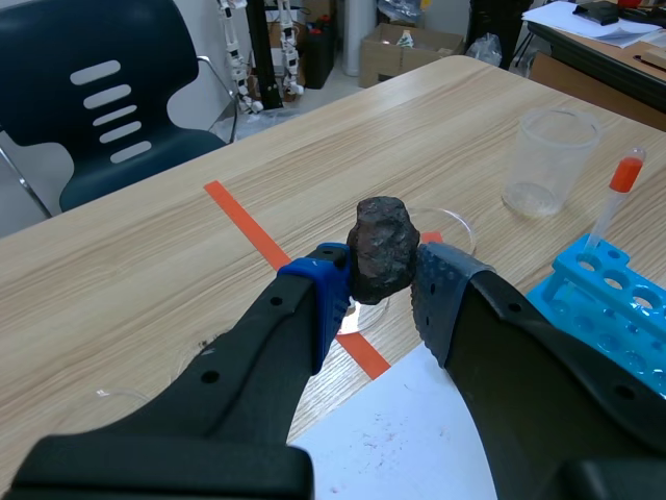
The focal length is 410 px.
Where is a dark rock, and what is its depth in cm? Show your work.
Location: (382, 240)
Edge pixels: (383, 197), (383, 298)
Apparent size = 298 − 197 = 101 px
True size ≈ 3.5 cm
Distance = focal length × true size ÷ apparent size = 410 × 3.5 ÷ 101 = 14.2 cm
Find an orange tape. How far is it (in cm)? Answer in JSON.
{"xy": [361, 351], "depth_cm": 34.7}
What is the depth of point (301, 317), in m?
0.11
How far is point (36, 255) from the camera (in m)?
0.43
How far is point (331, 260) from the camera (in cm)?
13.0
